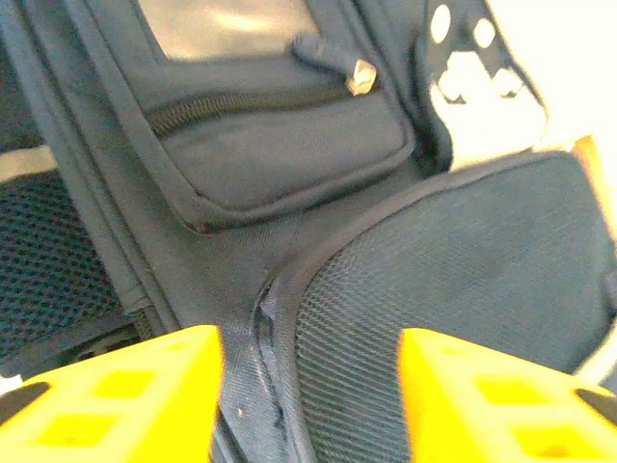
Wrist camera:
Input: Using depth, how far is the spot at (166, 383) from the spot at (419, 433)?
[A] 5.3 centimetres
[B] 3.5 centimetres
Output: A
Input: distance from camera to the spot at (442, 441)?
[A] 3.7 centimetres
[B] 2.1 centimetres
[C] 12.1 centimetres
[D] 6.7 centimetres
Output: D
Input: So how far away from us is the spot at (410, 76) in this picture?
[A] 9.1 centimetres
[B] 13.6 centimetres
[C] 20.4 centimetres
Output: C
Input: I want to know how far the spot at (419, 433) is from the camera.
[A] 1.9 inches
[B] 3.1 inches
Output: B
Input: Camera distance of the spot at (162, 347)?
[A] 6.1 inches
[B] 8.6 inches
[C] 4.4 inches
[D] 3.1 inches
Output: D
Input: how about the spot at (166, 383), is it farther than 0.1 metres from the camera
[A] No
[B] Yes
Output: A
